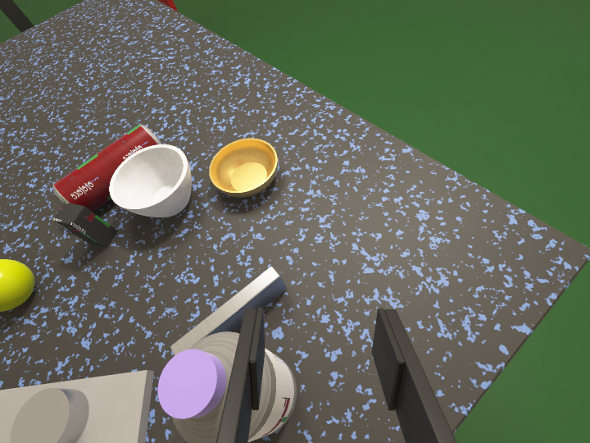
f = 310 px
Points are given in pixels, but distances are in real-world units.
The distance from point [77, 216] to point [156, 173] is 0.104 m.
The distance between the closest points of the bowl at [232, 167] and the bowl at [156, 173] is 0.021 m.
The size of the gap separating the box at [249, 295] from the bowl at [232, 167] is 0.102 m.
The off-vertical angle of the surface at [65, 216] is 90 deg.
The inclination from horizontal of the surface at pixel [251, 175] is 0 deg.
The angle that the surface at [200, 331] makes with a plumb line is 90 deg.
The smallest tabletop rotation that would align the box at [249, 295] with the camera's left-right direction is 38 deg.
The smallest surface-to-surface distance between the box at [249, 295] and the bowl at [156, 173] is 0.136 m.
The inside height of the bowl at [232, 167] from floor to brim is 0.025 m.
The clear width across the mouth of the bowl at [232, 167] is 0.081 m.
